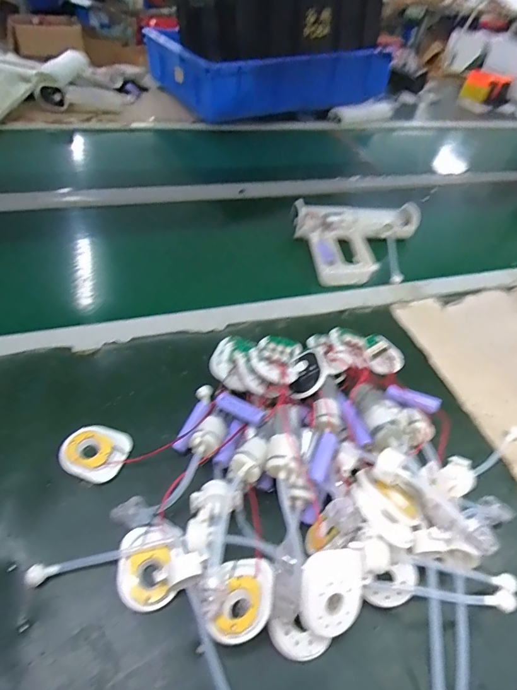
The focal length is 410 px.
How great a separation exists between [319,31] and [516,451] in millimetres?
1125

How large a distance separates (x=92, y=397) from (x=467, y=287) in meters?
0.56

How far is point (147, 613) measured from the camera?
30.6cm

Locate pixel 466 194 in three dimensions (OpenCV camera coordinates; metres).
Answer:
(0.722, -0.521, 1.419)

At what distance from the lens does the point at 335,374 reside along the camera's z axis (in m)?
0.44

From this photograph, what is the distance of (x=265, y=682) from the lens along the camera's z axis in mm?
288

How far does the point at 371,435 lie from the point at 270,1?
1.07 m

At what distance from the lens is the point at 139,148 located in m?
0.99

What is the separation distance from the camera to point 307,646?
297 mm

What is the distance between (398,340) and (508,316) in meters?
0.20

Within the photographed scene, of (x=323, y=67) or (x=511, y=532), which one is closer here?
(x=511, y=532)

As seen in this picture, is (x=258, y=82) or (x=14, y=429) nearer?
(x=14, y=429)

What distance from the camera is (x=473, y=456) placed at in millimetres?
424

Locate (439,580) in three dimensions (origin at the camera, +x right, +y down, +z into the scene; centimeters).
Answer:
(13.9, 18.1, 31.4)

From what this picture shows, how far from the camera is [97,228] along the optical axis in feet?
2.27

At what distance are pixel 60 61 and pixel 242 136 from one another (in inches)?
19.12

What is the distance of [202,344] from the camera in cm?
48.6

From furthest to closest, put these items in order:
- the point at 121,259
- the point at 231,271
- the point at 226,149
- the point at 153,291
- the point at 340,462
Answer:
the point at 226,149
the point at 231,271
the point at 153,291
the point at 121,259
the point at 340,462

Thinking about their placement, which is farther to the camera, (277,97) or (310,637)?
(277,97)

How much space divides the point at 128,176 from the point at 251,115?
0.35 m

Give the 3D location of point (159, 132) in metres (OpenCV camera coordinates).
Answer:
(-0.245, -0.524, 1.009)

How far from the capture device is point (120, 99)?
1119 millimetres

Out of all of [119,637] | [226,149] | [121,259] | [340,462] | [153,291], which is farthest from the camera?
[226,149]
